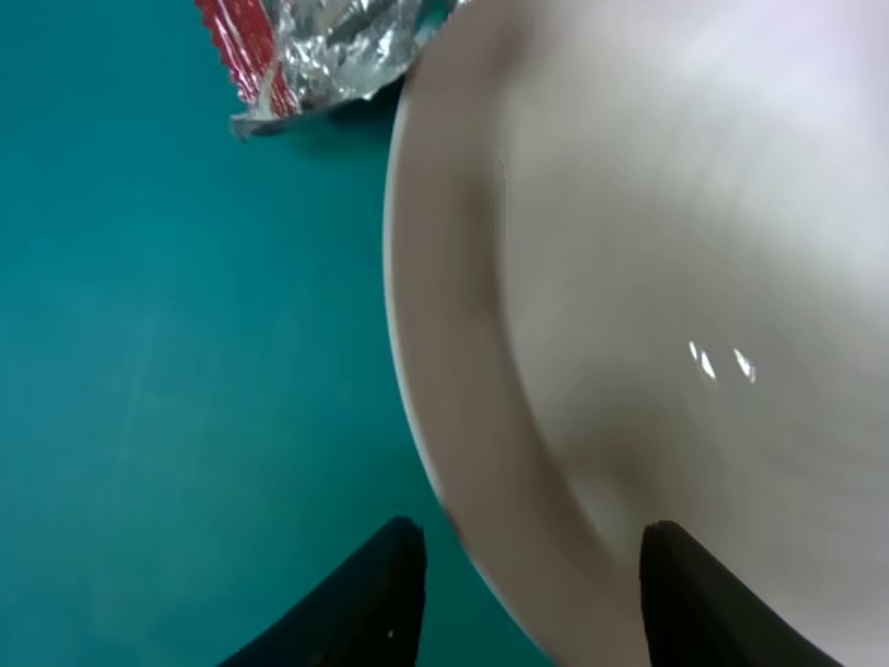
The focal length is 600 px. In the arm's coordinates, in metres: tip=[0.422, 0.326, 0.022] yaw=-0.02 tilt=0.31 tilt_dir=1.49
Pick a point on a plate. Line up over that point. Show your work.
Plate: at (760, 206)
Spot straight below the gripper: (527, 523)
Gap right in the picture ≈ 0.044 m
Gap up in the picture ≈ 0.057 m
Picture right, in the arm's axes = (cos(yaw), sin(yaw)) = (cos(-0.02), sin(-0.02)) = (1.000, -0.020)
Picture up, in the arm's axes = (-sin(yaw), cos(yaw)) = (0.020, 1.000)
Move = gap right × picture right + gap up × picture up = 0.044 × (1.000, -0.020) + 0.057 × (0.020, 1.000) = (0.045, 0.056) m
Target = tip + move = (0.422, 0.326) + (0.045, 0.056) = (0.467, 0.382) m
Distance to move = √(0.045² + 0.056²) = 0.072 m
Lined up before moving (within 0.02 m)? 0.072 ≥ 0.02, so no
